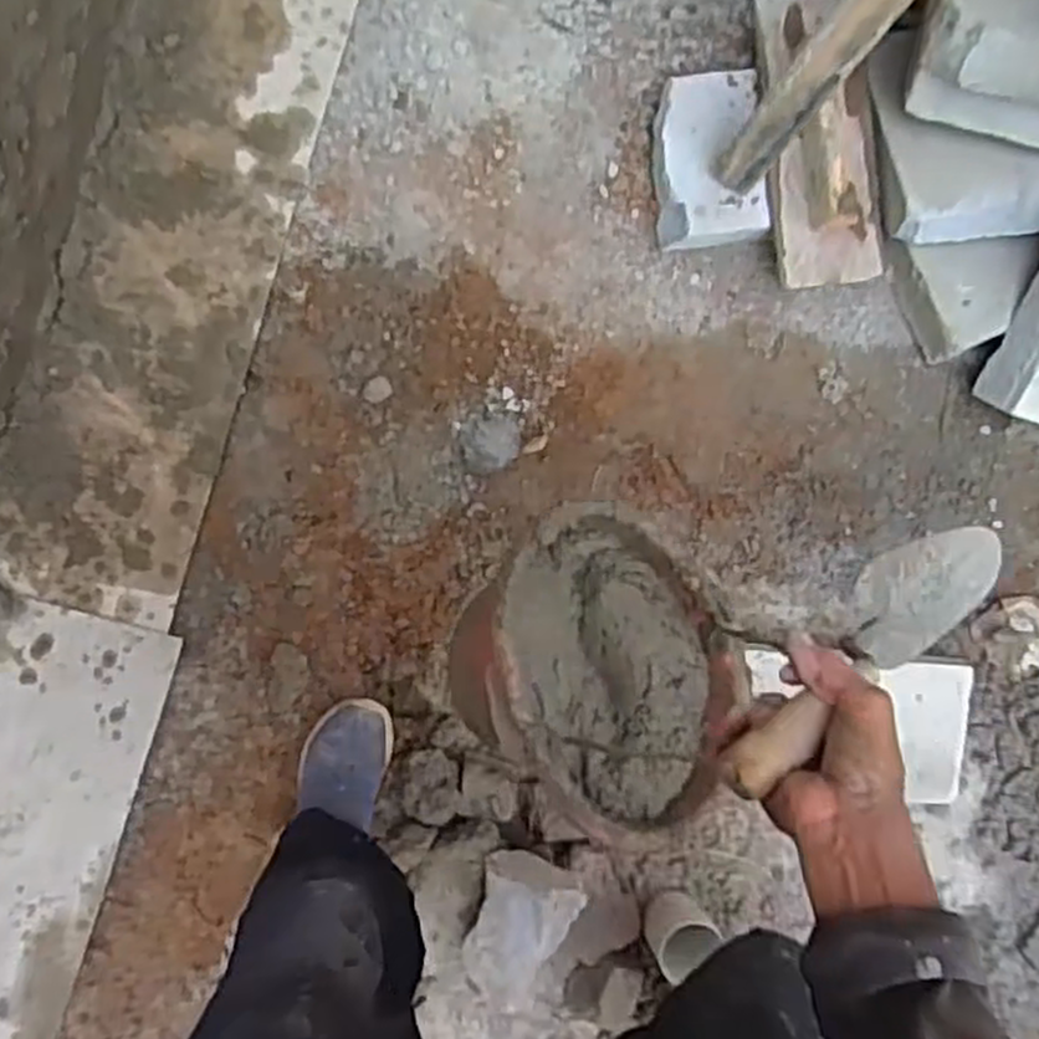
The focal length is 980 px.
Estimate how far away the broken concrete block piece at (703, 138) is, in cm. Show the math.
Edges: (698, 73), (715, 246)
Actual size ≈ 21.8 cm
Size in the image = sqrt((715 - 698)^2 + (246 - 73)^2) = 174 px
Depth = focal length * actual size / size in the image = 980 * 21.8 / 174 = 122.8 cm
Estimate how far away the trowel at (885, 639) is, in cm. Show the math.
Edges: (719, 771), (988, 527)
Actual size ≈ 24.3 cm
Size in the image = sqrt((988 - 719)^2 + (771 - 527)^2) = 363 px
Depth = focal length * actual size / size in the image = 980 * 24.3 / 363 = 65.6 cm
